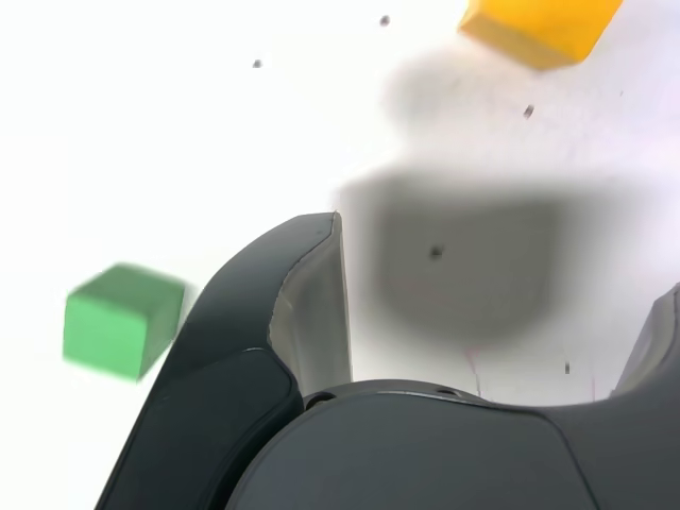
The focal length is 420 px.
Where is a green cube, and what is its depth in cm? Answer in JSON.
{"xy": [121, 319], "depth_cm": 19.1}
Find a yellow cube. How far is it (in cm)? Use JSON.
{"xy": [548, 34], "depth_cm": 13.4}
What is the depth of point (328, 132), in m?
0.19
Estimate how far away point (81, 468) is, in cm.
28.5
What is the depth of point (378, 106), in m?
0.18
